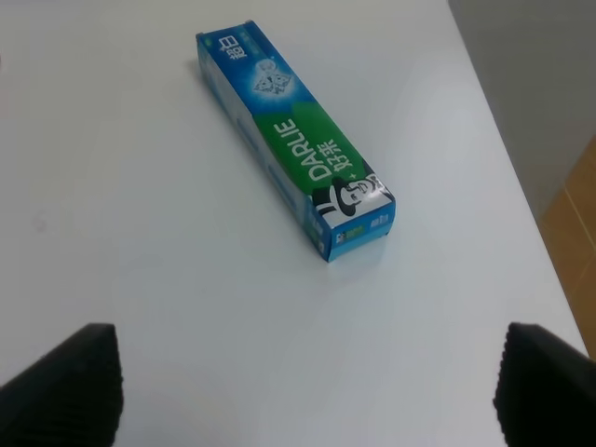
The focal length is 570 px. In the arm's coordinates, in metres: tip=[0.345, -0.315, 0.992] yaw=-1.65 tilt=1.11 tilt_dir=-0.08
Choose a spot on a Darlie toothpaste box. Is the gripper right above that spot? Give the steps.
Darlie toothpaste box: pixel (338, 199)
Where the gripper would land: below the image
Offset right in the image ≈ 0.036 m
Offset up in the image ≈ 0.222 m
Image right, in the arm's axes = (cos(yaw), sin(yaw)) = (cos(-1.65), sin(-1.65)) = (-0.079, -0.997)
Image up, in the arm's axes = (-sin(yaw), cos(yaw)) = (0.997, -0.079)
Move = offset right × image right + offset up × image up = 0.036 × (-0.079, -0.997) + 0.222 × (0.997, -0.079) = (0.218, -0.053) m
Target = tip + move = (0.345, -0.315) + (0.218, -0.053) = (0.563, -0.368) m
Distance to move = √(0.218² + (-0.053)²) = 0.224 m
Lined up (within 0.02 m)? 0.224 ≥ 0.02, so no
